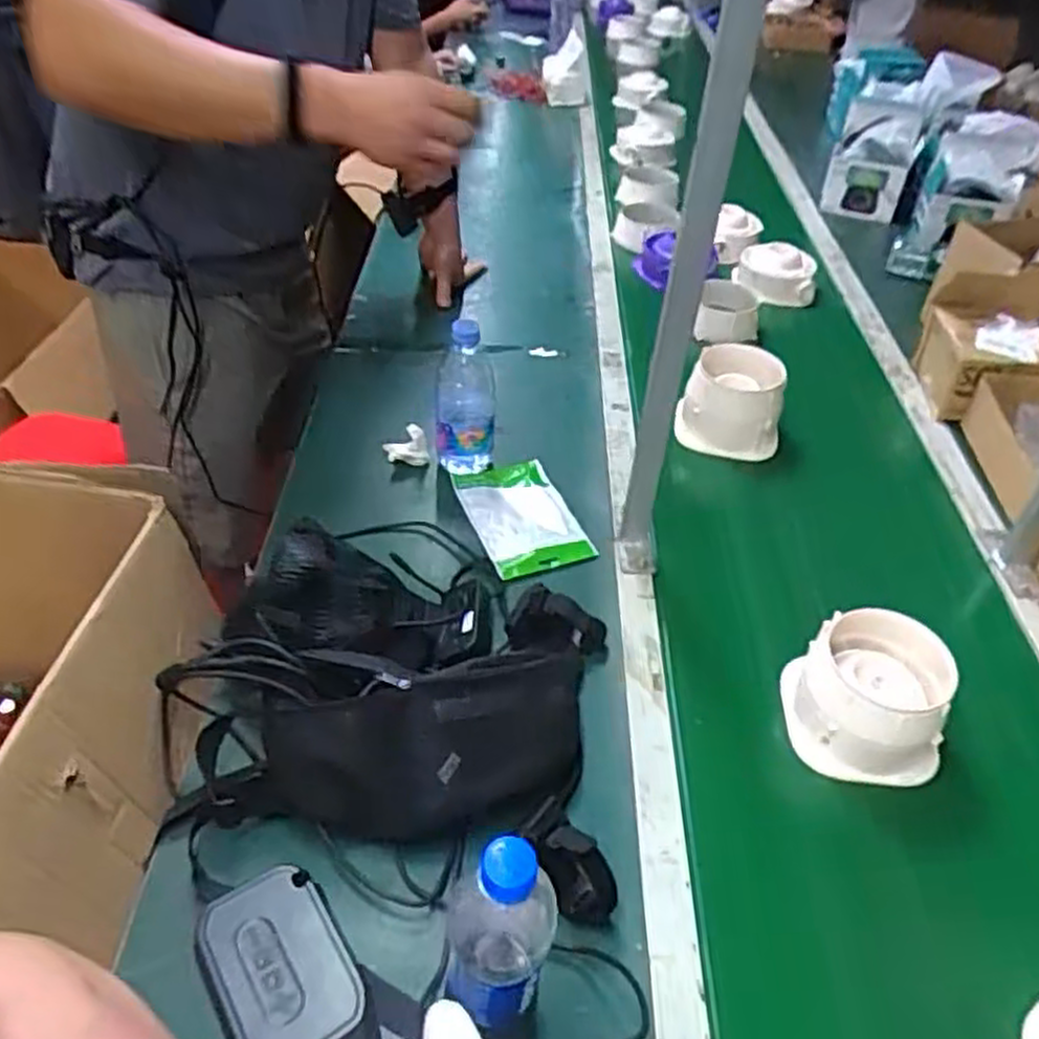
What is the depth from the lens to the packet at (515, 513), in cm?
97.5
